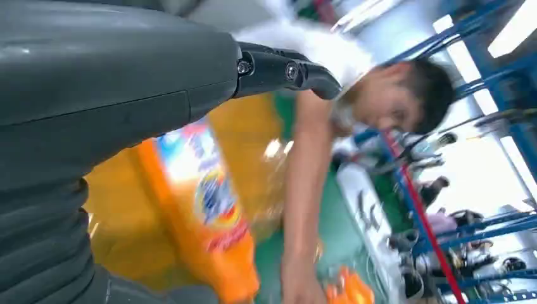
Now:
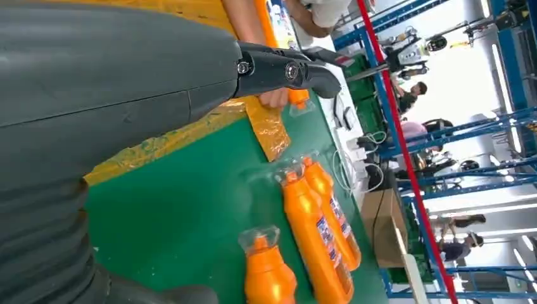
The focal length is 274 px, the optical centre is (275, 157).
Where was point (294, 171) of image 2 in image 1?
[334, 285]
